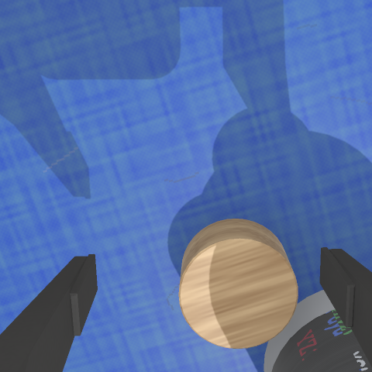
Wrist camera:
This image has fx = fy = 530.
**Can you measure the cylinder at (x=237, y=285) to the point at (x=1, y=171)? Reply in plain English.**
The segment joining the cylinder at (x=237, y=285) and the point at (x=1, y=171) has a length of 0.085 metres.

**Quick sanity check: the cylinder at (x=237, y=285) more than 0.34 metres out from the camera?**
no

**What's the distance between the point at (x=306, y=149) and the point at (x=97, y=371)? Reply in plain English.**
The distance separating the point at (x=306, y=149) and the point at (x=97, y=371) is roughly 0.107 metres.

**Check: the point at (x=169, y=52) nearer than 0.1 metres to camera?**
no

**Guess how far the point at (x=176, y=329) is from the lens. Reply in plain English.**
The z-distance from the camera to the point at (x=176, y=329) is 0.186 metres.

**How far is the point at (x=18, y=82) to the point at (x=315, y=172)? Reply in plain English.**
The point at (x=18, y=82) and the point at (x=315, y=172) sit about 0.098 metres from each other.

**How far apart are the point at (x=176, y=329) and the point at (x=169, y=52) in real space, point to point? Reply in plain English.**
The point at (x=176, y=329) and the point at (x=169, y=52) are 0.094 metres apart.

